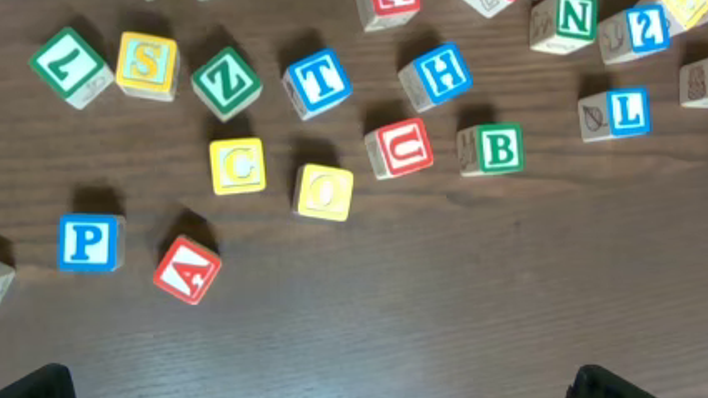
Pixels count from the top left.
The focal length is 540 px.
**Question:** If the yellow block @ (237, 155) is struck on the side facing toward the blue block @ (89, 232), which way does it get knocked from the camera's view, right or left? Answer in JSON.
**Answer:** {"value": "right"}

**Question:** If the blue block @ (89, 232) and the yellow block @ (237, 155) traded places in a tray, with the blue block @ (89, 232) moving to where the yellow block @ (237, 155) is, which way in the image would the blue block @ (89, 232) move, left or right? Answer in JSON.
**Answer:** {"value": "right"}

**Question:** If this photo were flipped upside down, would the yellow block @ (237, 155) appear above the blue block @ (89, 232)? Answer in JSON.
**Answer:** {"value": "no"}

